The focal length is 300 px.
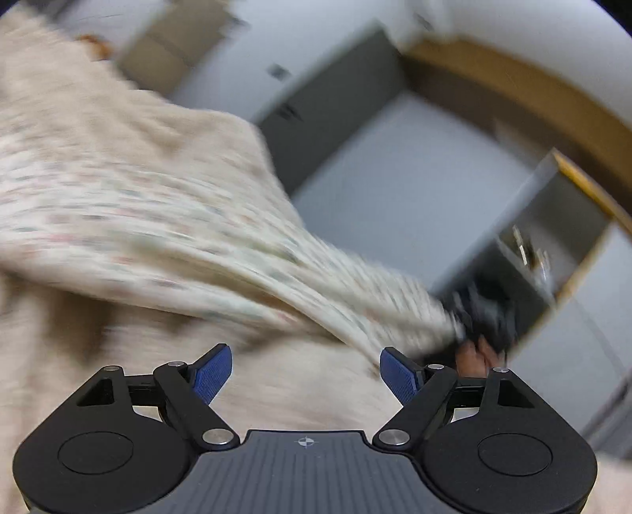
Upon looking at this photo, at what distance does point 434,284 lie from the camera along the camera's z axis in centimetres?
192.9

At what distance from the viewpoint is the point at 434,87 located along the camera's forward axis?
2.02 meters

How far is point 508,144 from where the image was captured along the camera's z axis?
1.78m

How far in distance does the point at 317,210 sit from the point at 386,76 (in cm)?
143.8

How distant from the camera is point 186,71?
1160mm

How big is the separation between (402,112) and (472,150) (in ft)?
2.81

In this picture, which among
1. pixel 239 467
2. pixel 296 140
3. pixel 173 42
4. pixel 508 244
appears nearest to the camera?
pixel 239 467

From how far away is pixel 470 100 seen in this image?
177.1 cm

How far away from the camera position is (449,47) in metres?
1.74

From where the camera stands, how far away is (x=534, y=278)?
1.27 m

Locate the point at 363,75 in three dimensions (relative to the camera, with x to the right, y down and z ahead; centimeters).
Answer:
(49.4, -173.3, 204.8)

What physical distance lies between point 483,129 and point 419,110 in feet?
2.35

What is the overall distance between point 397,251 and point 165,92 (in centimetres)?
186.4

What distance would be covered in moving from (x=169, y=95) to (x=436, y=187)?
77.94 inches

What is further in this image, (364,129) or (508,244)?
(364,129)

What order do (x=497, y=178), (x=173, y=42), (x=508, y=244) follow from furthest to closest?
(x=497, y=178) → (x=508, y=244) → (x=173, y=42)

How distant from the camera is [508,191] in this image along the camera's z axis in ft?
5.84

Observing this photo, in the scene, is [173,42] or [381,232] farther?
[381,232]

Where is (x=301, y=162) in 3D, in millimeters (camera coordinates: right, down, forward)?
(-32, -1032, 2457)

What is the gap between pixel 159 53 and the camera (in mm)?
1006

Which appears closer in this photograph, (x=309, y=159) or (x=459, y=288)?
(x=459, y=288)

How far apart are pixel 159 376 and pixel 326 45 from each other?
96.49 inches

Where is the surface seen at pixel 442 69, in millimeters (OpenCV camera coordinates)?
(1080, -1664, 1718)
